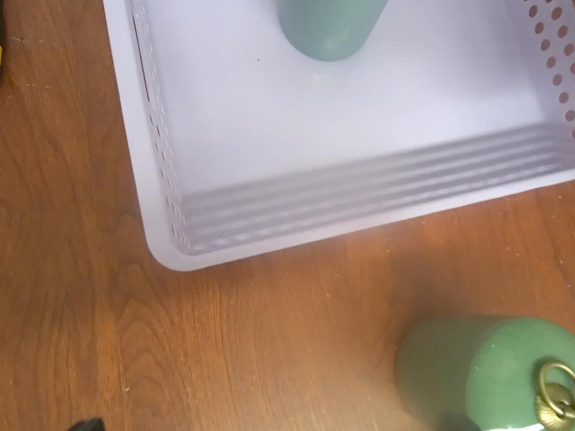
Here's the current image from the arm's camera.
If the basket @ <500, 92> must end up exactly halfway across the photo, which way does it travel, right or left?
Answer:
Left
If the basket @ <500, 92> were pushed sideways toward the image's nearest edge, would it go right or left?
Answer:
Right
